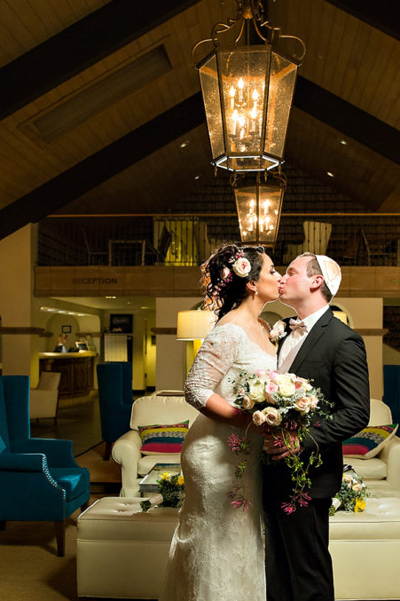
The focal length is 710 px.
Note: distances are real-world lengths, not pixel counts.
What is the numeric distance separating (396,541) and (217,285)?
180 centimetres

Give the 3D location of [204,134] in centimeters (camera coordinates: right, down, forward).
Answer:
(10, -338, 1491)

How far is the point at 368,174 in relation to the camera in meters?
14.8

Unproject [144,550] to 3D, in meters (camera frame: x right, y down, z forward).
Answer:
(-0.29, 1.30, 3.64)

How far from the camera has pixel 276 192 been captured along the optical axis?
17.3 feet

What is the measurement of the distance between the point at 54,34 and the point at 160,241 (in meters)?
5.58

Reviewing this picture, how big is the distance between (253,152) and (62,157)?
8.97 m

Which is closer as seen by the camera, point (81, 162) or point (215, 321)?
point (215, 321)

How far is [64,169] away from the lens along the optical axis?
12.6 metres

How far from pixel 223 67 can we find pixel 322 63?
790 centimetres

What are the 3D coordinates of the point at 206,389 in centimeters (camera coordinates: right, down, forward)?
(2, 34, 273)

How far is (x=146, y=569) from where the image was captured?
365 cm

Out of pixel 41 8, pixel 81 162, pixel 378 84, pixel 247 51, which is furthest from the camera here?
pixel 81 162

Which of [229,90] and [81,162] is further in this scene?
[81,162]

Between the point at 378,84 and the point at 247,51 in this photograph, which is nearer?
the point at 247,51

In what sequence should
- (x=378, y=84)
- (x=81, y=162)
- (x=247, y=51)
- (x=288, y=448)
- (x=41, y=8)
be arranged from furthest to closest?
(x=81, y=162), (x=378, y=84), (x=41, y=8), (x=247, y=51), (x=288, y=448)

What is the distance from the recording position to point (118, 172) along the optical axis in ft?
42.8

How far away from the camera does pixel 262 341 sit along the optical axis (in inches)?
112

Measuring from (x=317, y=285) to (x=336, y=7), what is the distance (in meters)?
7.20

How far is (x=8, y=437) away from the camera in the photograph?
534 cm

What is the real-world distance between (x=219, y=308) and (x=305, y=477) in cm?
76

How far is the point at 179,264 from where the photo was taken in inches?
558

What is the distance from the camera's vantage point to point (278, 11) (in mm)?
10651
